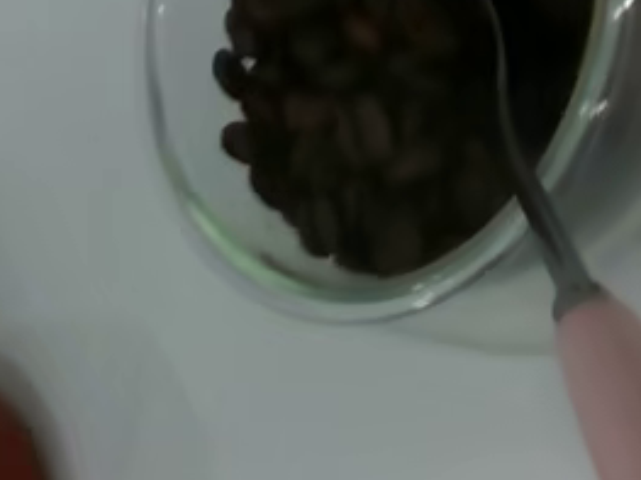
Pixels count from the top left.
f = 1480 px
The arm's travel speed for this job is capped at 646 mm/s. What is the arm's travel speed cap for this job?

646 mm/s

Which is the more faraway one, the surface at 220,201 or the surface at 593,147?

surface at 220,201

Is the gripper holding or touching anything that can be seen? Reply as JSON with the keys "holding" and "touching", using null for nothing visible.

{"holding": null, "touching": null}

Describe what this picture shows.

A clear glass container of dark brown beans sits on a pale surface with a pink-handled metal utensil resting in it, and a blurry red object shows at the lower left corner.

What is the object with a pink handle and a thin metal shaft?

A utensil, likely a spoon

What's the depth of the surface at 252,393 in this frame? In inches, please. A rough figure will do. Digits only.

13

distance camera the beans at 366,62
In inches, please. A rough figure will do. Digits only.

8

